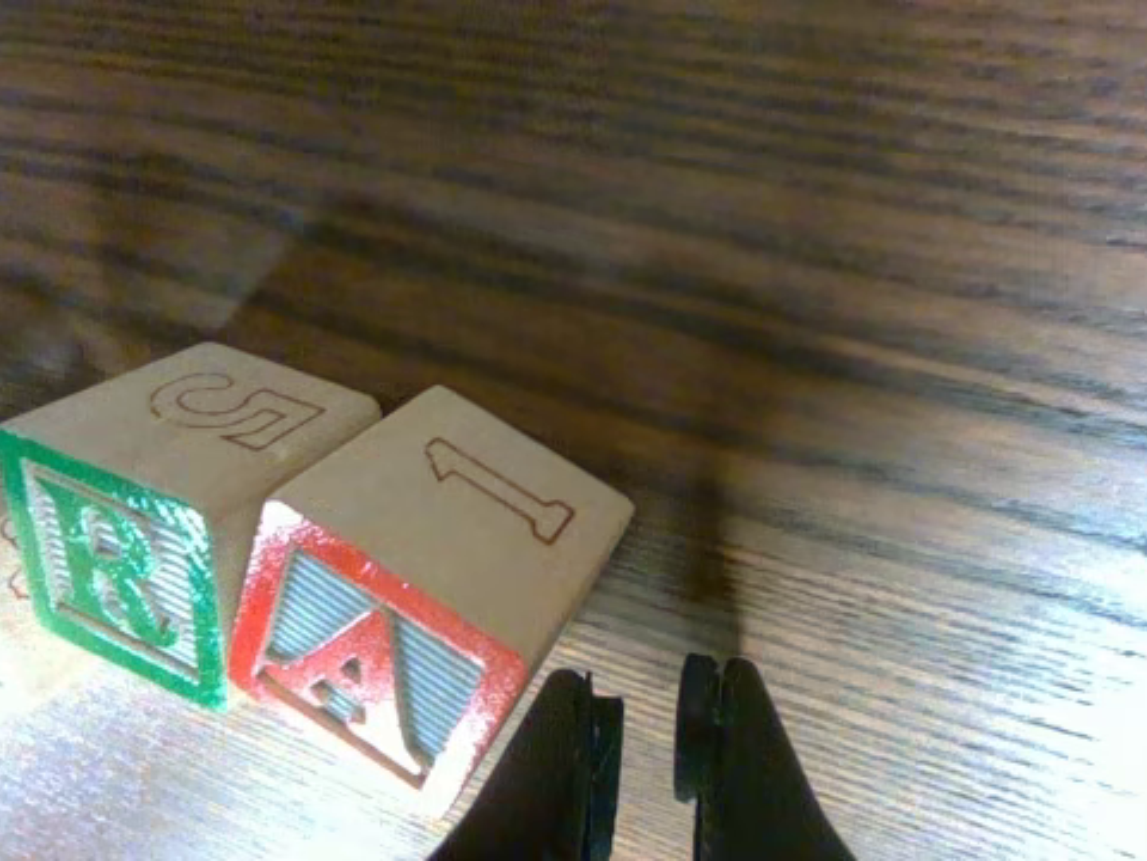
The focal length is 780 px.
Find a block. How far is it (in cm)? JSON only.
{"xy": [144, 465], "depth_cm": 8.1}
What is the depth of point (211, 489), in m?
0.080
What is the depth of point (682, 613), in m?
0.100
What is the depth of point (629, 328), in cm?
8.7
